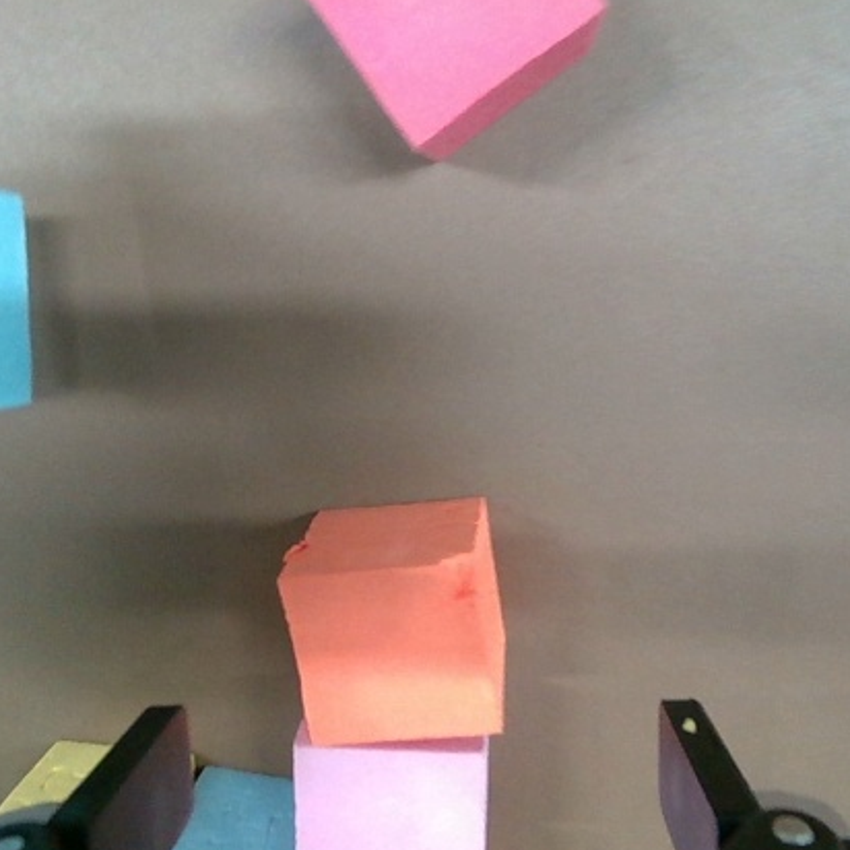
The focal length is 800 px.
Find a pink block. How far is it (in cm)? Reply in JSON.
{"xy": [390, 820], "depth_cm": 25.7}
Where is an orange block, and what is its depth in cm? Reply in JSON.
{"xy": [390, 622], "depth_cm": 23.7}
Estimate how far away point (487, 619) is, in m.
0.252
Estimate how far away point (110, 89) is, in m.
0.266
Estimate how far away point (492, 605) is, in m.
0.270
